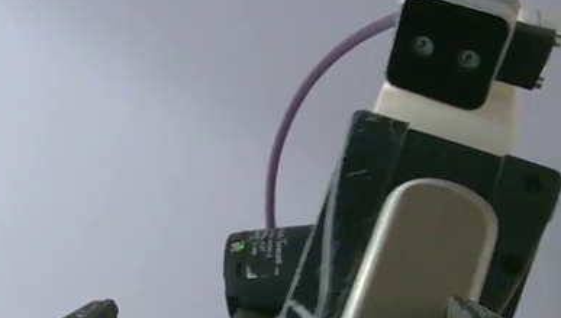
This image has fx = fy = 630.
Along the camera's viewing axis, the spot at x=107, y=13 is 80 centimeters out.
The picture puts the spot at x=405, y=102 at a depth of 26 centimeters.
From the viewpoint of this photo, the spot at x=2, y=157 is 83 centimeters away.
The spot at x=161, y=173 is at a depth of 81 centimeters.
